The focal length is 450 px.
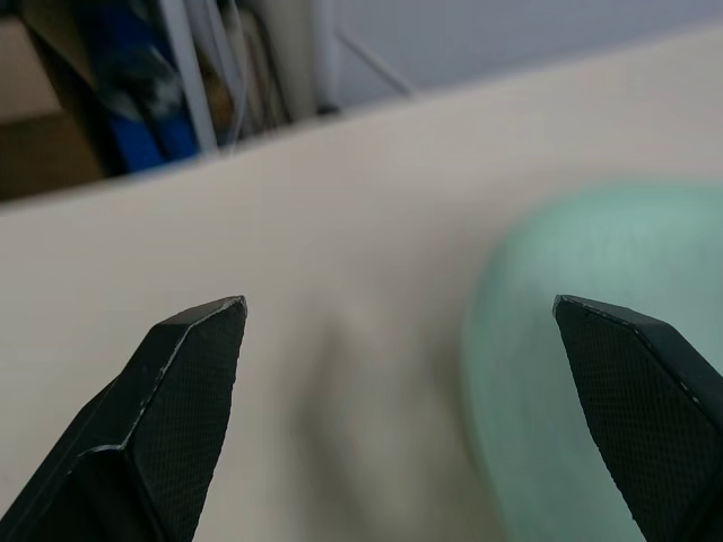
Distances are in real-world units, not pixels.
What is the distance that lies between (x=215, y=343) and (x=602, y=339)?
0.239 ft

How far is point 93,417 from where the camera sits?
0.060 meters

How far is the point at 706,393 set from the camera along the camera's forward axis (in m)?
0.062

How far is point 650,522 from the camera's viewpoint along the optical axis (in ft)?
0.224

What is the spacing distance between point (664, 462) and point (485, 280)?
0.298 feet

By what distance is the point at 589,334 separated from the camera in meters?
0.088

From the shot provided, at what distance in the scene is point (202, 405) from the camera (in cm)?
7.6

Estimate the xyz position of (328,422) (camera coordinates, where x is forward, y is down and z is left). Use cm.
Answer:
(12.7, 4.3, 1.0)

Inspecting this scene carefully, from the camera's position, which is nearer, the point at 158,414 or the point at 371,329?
the point at 158,414

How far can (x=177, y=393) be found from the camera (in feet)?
0.222

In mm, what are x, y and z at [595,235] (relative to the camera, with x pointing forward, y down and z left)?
(173, -15, -92)

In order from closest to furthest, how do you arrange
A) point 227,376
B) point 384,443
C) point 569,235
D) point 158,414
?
point 158,414
point 227,376
point 384,443
point 569,235

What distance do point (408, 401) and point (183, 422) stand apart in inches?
3.02

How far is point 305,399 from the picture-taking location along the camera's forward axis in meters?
0.130

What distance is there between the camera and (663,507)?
6.6 cm

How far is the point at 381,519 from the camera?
11.3cm

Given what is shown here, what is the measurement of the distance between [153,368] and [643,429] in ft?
0.254

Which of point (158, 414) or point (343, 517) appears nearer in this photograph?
point (158, 414)

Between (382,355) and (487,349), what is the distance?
0.032 metres

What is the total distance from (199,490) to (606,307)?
83mm

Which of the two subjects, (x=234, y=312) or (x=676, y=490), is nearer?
(x=676, y=490)

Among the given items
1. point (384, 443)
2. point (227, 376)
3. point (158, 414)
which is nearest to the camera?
point (158, 414)

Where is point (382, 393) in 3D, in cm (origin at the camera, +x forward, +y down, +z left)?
(13.3, 3.6, -0.6)
